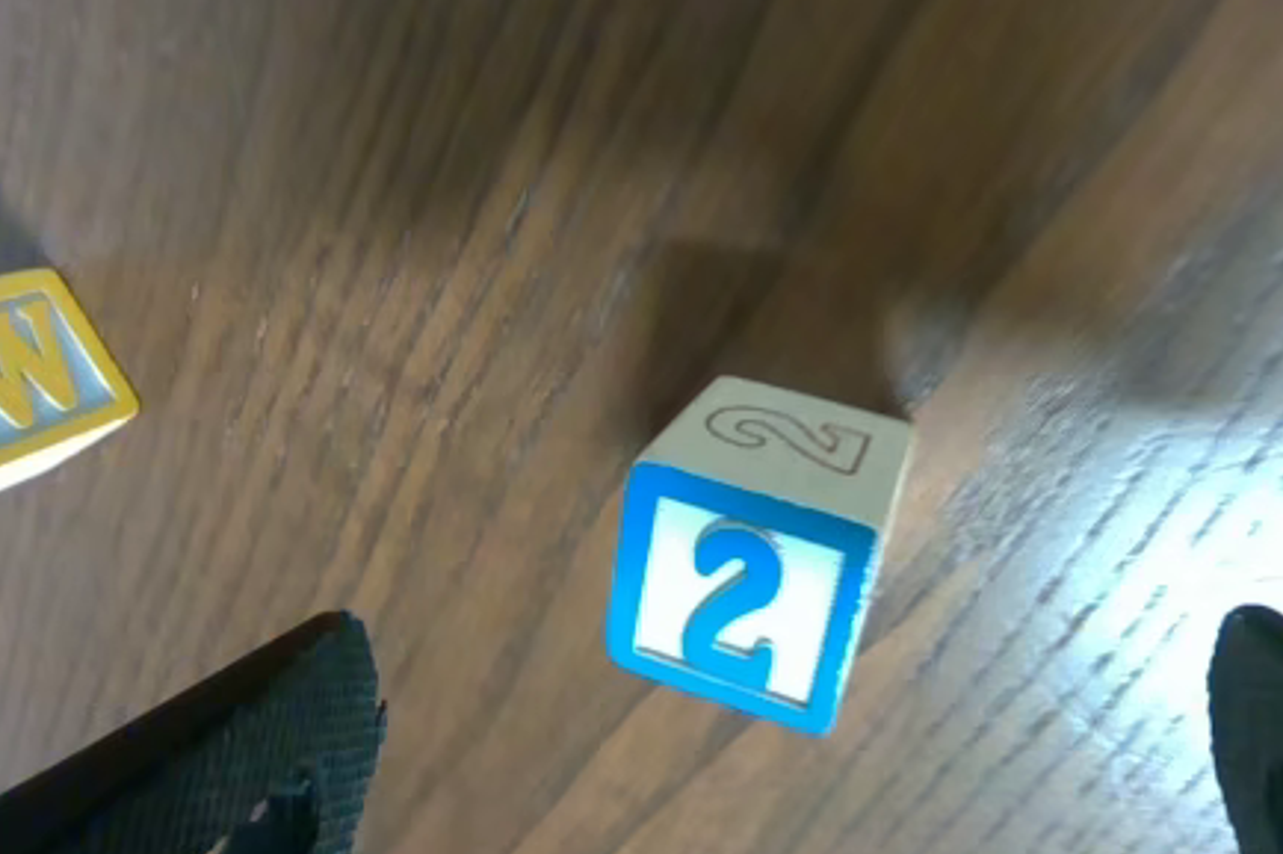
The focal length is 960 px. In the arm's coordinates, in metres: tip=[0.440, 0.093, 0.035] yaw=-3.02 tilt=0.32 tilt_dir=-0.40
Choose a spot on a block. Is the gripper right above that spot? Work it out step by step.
Block: pixel (767, 474)
Where the gripper would land: (811, 616)
Gap right in the picture ~ -0.006 m
Gap up in the picture ~ 0.015 m
Picture right, in the arm's axes = (cos(yaw), sin(yaw)) = (cos(-3.02), sin(-3.02)) = (-0.993, -0.121)
Picture up, in the arm's axes = (-sin(yaw), cos(yaw)) = (0.121, -0.993)
Move = gap right * picture right + gap up * picture up = -0.006 * (-0.993, -0.121) + 0.015 * (0.121, -0.993) = (0.008, -0.014) m
Target = tip + move = (0.440, 0.093) + (0.008, -0.014) = (0.448, 0.079) m
Length of the move = sqrt(0.008**2 + (-0.014)**2) = 0.016 m
Lined up (within 0.02 m)? 0.016 < 0.02, so yes
